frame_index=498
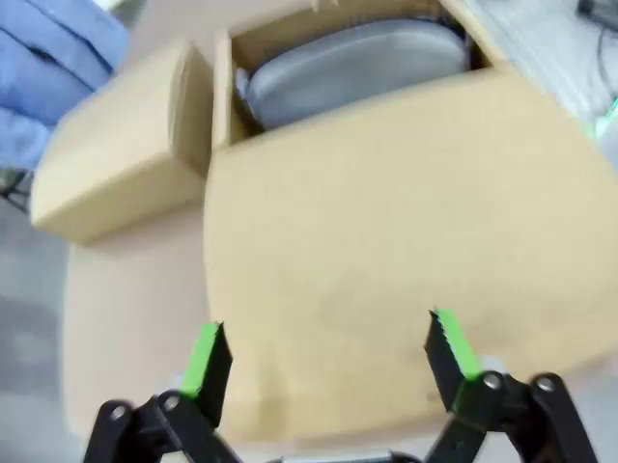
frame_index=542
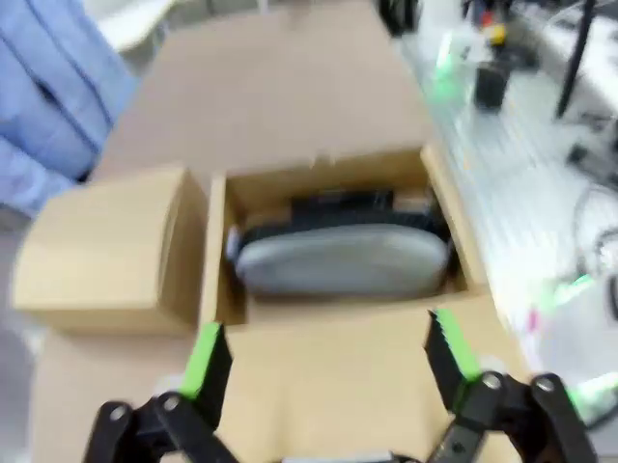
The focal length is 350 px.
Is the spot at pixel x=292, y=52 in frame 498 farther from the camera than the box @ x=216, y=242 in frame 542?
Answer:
No.
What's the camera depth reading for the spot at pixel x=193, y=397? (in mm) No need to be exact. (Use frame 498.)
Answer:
Approximately 95 mm.
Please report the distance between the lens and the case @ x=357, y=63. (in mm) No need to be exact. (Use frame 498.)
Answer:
Approximately 265 mm.
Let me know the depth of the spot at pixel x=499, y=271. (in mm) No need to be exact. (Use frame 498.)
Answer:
Approximately 146 mm.
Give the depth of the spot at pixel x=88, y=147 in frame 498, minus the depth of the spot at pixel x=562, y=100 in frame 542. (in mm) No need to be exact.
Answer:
-163 mm.
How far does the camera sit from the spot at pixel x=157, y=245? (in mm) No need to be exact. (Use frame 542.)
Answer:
Approximately 324 mm.
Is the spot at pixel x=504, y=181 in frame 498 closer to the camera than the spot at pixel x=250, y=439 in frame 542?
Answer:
Yes.
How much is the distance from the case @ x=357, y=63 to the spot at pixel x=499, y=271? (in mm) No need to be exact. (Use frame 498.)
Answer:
Approximately 205 mm.
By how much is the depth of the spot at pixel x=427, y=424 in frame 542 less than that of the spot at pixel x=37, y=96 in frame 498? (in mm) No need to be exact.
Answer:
291 mm.
